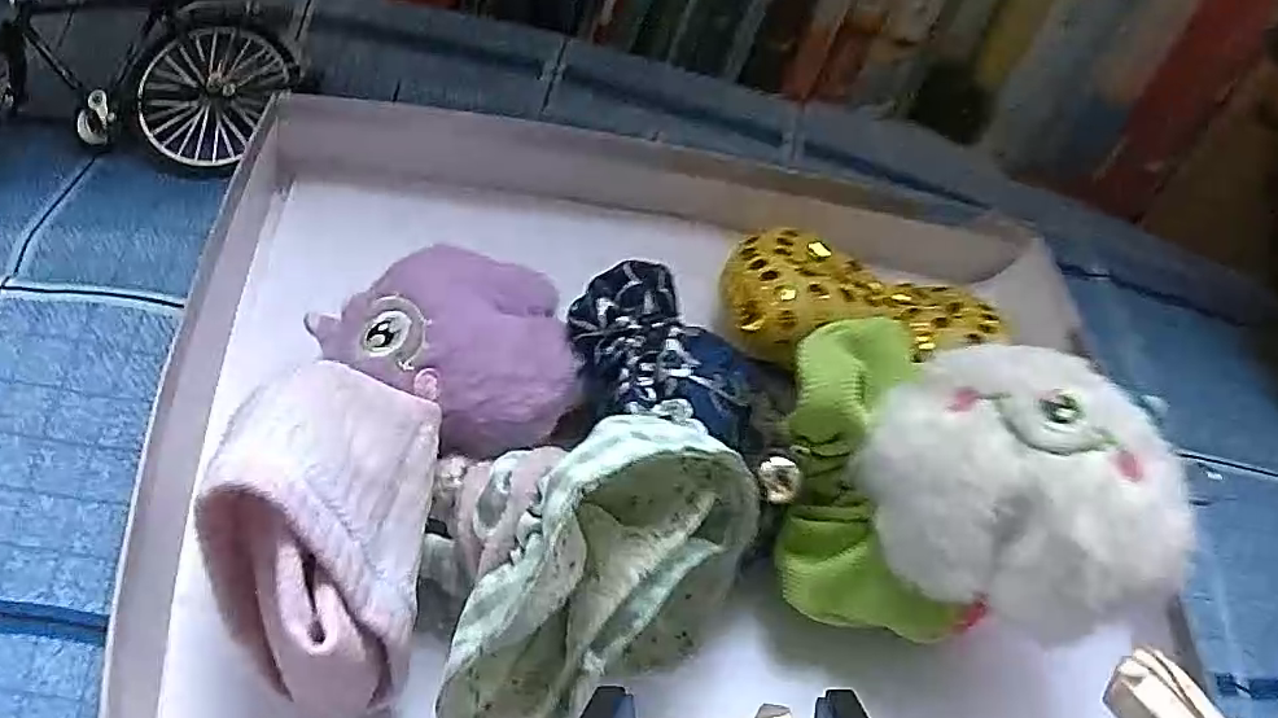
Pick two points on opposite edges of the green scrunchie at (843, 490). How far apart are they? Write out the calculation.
Physical span ≈ 8.4 cm
Opposite edges: (817, 326), (884, 631)
Apparent span = √((884 - 817)² + (631 - 326)²) = 312 px
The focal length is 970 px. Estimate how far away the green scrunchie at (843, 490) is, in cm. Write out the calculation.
Depth = focal length × physical span / apparent span = 970 × 8.4 / 312 = 26.1 cm
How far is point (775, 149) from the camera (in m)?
0.405
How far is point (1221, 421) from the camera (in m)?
0.412
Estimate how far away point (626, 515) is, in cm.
19.5
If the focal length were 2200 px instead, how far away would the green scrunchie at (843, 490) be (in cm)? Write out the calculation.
Depth = focal length × physical span / apparent span = 2200 × 8.4 / 312 = 59.2 cm
